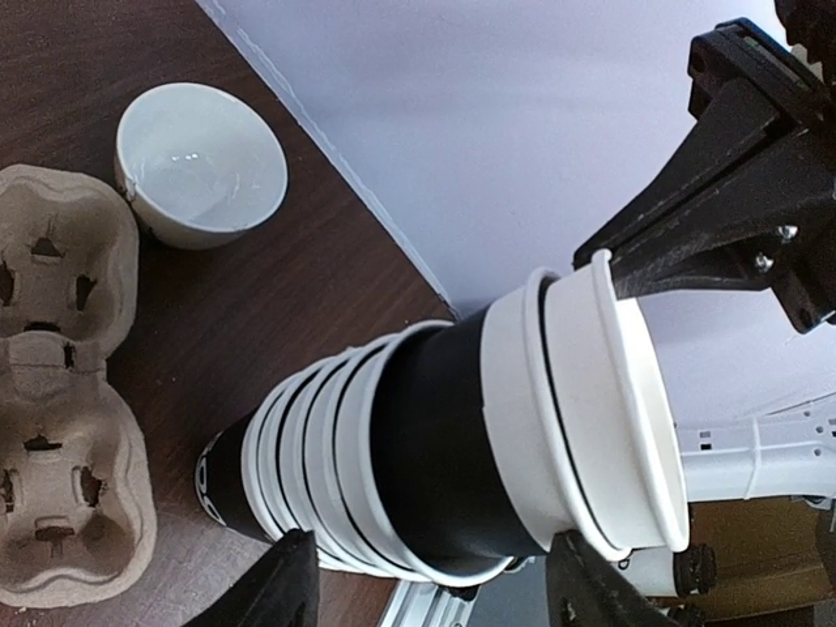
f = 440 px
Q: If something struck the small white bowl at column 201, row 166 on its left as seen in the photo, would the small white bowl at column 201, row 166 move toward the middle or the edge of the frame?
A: The middle
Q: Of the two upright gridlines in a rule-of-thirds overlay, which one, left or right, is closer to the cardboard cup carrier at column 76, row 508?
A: Left
